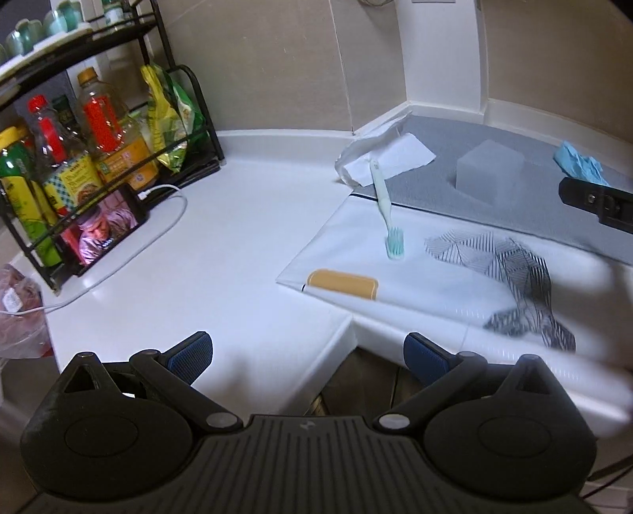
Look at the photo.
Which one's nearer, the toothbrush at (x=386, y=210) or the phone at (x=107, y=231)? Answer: The toothbrush is nearer.
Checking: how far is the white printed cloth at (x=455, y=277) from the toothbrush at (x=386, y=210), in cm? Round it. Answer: Looks like 11 centimeters.
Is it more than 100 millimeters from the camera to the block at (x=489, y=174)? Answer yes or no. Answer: yes
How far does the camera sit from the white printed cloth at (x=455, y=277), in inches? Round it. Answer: Its depth is about 9 inches.
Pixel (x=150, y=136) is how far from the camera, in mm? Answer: Around 459 millimeters.
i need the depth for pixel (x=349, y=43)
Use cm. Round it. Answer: Estimated at 31 centimeters.
